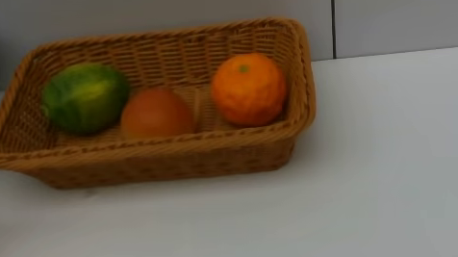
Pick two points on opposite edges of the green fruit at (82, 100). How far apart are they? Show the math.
True size ≈ 7.6 cm
Endpoints: (68, 132), (99, 63)
Size in pixels = sqrt((99 - 68)^2 + (132 - 63)^2) = 76 px
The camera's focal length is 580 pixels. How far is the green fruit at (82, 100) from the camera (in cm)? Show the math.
Distance from the camera = focal length * true size / size in pixels = 580 * 7.6 / 76 = 58.0 cm
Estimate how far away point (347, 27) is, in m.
0.679
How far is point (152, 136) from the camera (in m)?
0.543
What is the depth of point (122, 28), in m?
0.657
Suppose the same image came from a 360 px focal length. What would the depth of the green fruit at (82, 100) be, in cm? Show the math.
Distance from the camera = focal length * true size / size in pixels = 360 * 7.6 / 76 = 36.0 cm
